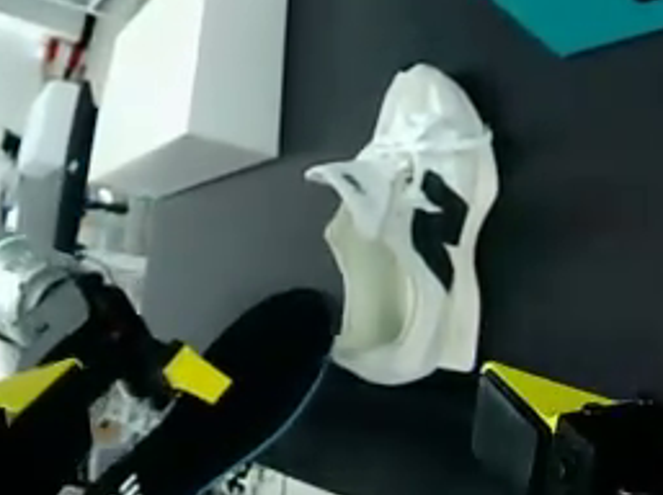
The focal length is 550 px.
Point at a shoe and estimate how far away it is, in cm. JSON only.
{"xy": [421, 189], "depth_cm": 43.4}
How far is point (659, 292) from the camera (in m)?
0.32
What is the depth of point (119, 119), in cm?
87.2
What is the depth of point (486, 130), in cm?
45.7
